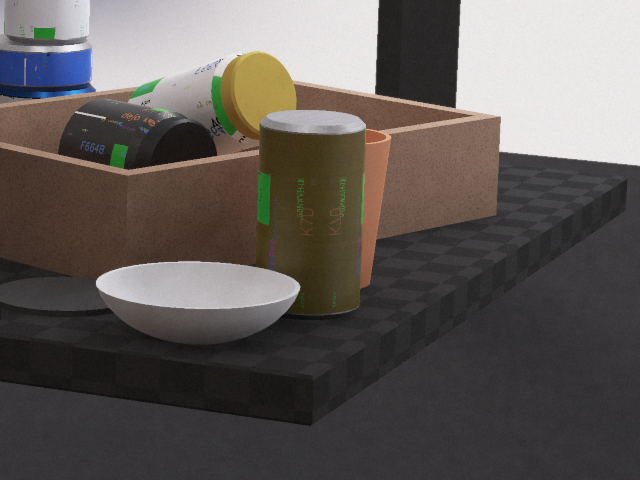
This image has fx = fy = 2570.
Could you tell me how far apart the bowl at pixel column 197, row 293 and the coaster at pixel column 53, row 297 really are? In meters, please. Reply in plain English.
Taking depth into account, the bowl at pixel column 197, row 293 and the coaster at pixel column 53, row 297 are 0.09 metres apart.
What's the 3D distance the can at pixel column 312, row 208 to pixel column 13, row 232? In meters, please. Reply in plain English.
The vector from the can at pixel column 312, row 208 to pixel column 13, row 232 has a length of 0.25 metres.
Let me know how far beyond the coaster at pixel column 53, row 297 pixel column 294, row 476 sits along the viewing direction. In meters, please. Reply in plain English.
Depth-wise, pixel column 294, row 476 exceeds the coaster at pixel column 53, row 297 by 2.10 metres.
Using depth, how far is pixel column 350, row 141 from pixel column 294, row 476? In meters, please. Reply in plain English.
Pixel column 294, row 476 lies at a distance from pixel column 350, row 141 of about 2.18 metres.
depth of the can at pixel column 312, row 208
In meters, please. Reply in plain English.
From the viewpoint of this photo, the can at pixel column 312, row 208 is 1.57 metres away.
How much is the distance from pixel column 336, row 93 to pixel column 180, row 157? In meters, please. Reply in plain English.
The direct distance between pixel column 336, row 93 and pixel column 180, row 157 works out to 0.21 metres.
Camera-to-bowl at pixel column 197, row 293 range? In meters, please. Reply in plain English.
The range from the camera to the bowl at pixel column 197, row 293 is 1.59 metres.
